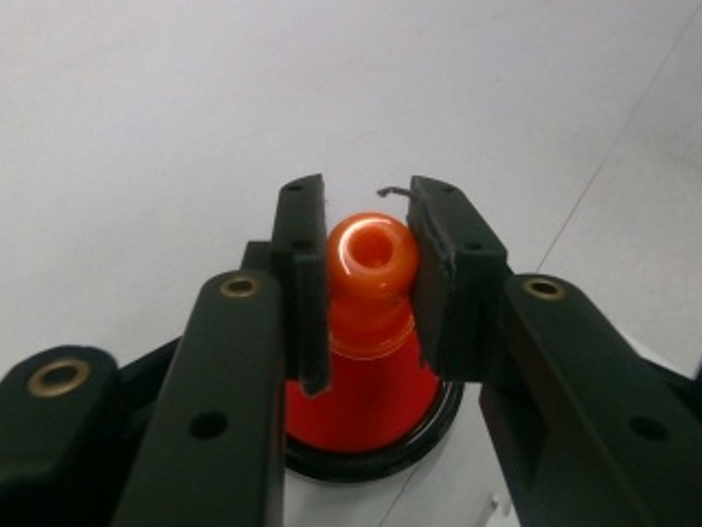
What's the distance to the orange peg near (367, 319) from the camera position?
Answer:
It's roughly 101 millimetres from the lens.
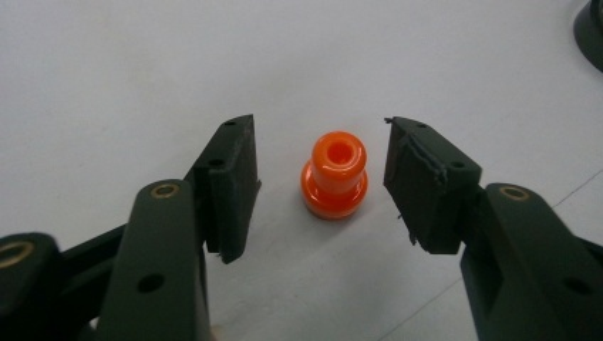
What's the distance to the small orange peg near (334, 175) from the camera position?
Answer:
It's roughly 96 millimetres from the lens.
